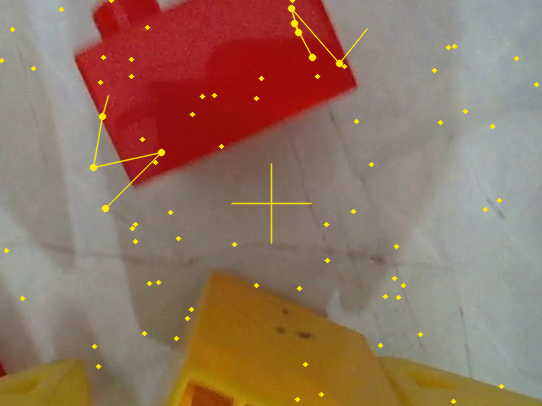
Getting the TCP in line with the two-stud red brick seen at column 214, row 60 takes 0.2 cm to the left and 6.0 cm up.
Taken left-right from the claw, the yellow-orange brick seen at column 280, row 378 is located 0.7 cm to the right.
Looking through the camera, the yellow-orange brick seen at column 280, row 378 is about 6.8 cm away.
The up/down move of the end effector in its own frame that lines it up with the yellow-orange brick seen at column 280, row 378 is 2.0 cm up.
